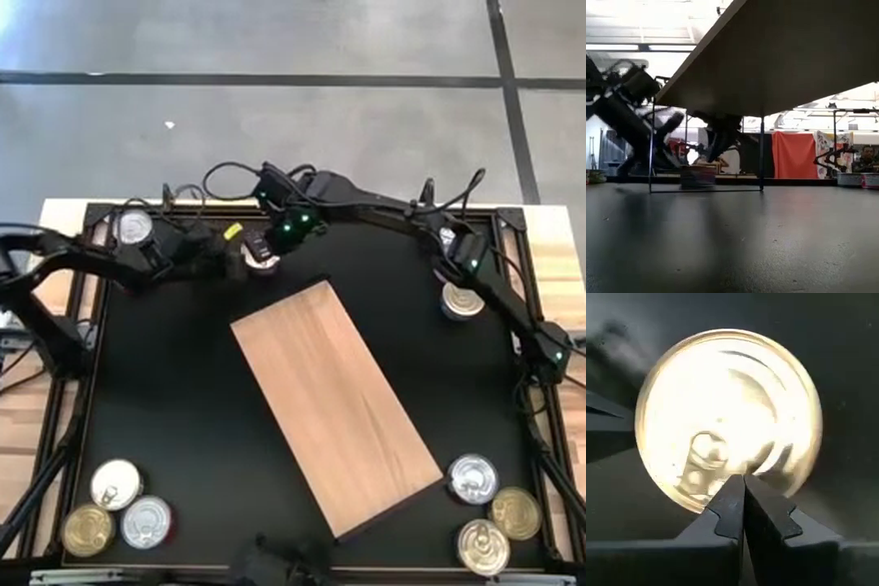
Q1. tool tip to the gold-lidded tin near 728,415, distance please
Report lengths in mm. Digits only.
A1. 33

